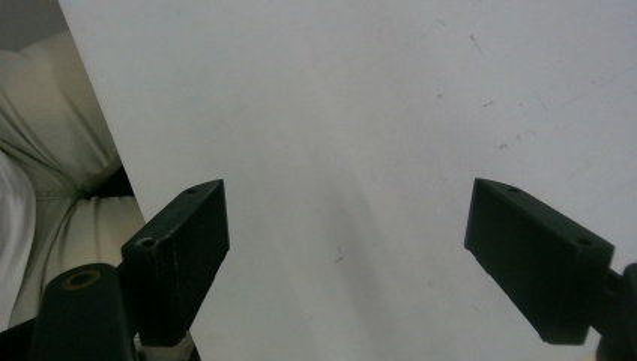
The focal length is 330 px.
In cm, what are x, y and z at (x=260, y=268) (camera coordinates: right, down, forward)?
(-3.4, 5.2, 19.3)

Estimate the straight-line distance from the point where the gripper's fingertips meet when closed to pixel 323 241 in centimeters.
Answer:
8.5

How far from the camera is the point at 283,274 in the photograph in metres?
0.192

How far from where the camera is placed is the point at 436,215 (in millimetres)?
189

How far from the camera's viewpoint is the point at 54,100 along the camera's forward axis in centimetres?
35.7

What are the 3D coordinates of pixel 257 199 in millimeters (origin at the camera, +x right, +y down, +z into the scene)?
(-37, 12, 200)

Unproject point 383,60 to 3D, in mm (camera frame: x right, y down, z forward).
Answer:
(41, -75, 205)

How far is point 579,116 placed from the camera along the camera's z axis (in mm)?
189

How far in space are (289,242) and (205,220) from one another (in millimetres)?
112

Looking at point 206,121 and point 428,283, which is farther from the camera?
point 206,121

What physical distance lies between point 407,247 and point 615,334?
0.127 metres

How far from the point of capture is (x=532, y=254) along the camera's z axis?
0.076 meters

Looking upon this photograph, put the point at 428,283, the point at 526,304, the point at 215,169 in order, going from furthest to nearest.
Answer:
1. the point at 215,169
2. the point at 428,283
3. the point at 526,304

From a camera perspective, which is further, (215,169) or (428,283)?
(215,169)

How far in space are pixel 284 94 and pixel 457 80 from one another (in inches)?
4.21

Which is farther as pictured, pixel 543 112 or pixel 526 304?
pixel 543 112

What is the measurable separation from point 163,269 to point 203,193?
0.027m

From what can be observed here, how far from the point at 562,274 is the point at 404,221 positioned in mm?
121

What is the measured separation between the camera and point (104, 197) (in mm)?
418

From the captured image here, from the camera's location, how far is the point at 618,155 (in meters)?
0.184

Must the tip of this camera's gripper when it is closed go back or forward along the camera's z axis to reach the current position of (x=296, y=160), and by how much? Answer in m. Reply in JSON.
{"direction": "forward", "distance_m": 0.089}

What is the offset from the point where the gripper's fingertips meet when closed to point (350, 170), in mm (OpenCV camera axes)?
(11, -12, 85)

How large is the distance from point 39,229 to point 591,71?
47.4 centimetres

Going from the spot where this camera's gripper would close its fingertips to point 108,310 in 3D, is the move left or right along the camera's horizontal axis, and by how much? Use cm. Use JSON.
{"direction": "left", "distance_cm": 4.4}

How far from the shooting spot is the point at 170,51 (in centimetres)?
22.0

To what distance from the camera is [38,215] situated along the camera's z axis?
0.330 meters

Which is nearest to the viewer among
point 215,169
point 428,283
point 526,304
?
point 526,304
